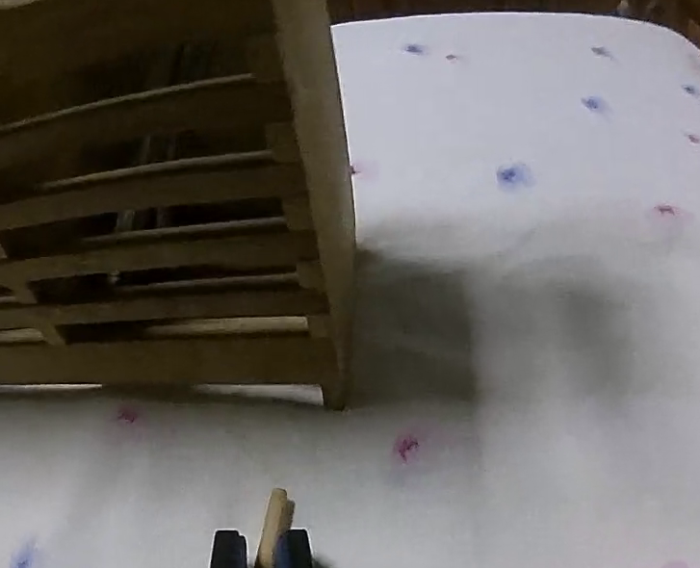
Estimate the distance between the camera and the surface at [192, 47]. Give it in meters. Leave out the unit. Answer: 0.089
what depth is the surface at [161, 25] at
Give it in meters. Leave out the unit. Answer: 0.085
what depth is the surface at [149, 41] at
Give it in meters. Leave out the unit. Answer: 0.087
